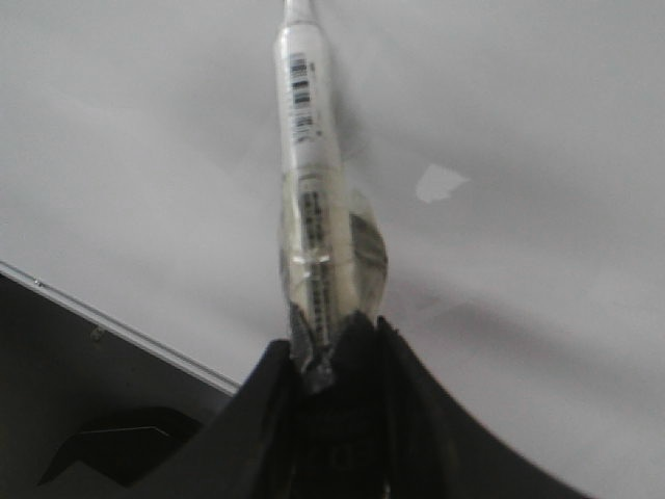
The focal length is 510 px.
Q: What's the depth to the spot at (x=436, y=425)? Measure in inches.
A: It's 3.0 in away.
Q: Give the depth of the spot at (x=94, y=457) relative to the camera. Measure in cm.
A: Depth: 87.8 cm.
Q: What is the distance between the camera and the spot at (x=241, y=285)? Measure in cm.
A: The camera is 26.4 cm from the spot at (x=241, y=285).
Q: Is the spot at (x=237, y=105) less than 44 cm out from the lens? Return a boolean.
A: True
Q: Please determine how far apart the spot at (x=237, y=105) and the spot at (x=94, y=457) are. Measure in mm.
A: The distance is about 887 mm.
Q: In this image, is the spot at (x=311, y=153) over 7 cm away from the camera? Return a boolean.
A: True
